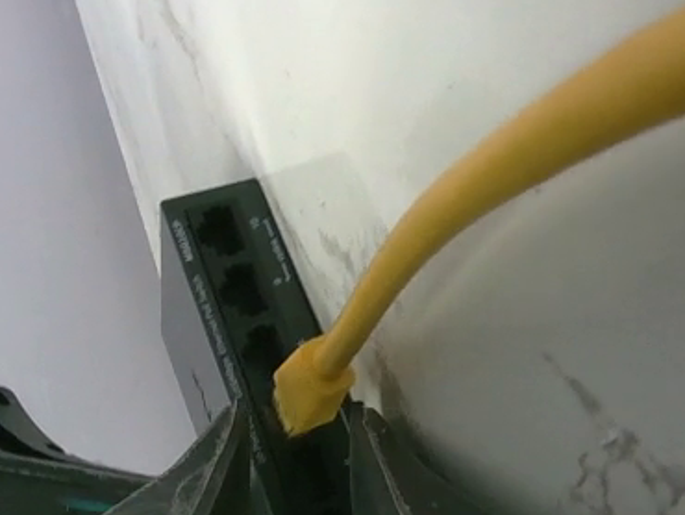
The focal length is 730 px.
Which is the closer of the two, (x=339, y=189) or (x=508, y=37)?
(x=508, y=37)

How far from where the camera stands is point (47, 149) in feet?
1.55

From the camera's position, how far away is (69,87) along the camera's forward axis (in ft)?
1.56

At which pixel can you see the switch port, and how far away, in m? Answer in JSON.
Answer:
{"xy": [261, 345], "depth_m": 0.163}

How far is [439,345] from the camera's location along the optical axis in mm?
115

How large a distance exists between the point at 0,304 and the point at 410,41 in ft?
1.45

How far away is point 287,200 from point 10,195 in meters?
0.37

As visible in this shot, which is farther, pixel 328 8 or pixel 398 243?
pixel 328 8

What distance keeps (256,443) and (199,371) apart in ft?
0.13

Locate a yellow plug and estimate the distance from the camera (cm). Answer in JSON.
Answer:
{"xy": [311, 395], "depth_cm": 13.7}

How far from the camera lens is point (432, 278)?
4.37 inches

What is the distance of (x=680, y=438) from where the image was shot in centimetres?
7.2

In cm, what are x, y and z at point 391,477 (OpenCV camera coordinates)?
(0.7, 3.1, 10.0)

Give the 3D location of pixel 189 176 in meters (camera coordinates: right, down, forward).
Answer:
(-0.056, -0.029, 0.265)

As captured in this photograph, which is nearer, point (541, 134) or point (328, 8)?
point (541, 134)

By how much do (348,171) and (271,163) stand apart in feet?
0.15

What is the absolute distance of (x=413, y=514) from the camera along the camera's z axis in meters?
0.09

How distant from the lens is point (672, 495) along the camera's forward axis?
0.246ft

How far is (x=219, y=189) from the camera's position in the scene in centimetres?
17.8
